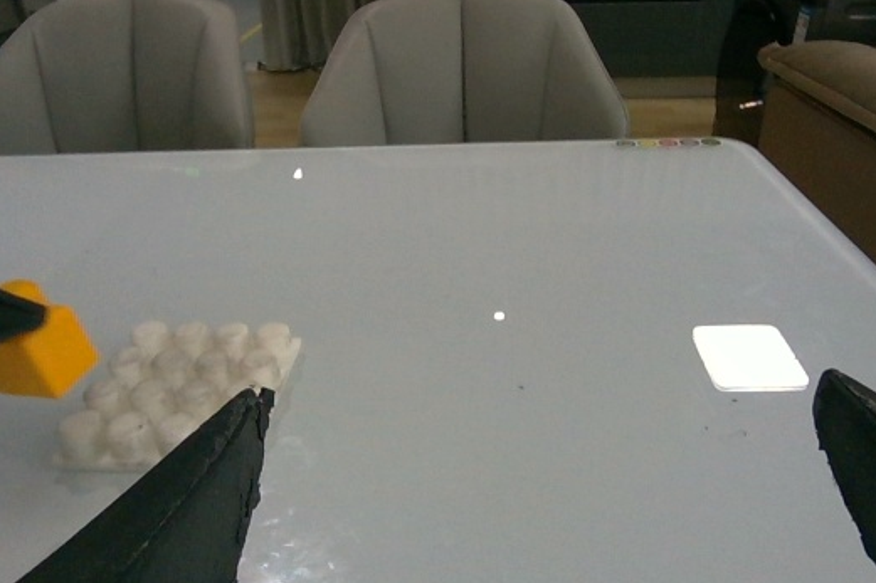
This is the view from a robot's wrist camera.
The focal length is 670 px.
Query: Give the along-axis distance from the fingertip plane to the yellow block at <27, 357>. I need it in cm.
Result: approximately 18.8 cm
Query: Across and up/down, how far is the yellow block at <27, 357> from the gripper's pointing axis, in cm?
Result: 22.7 cm to the left / 15.0 cm down
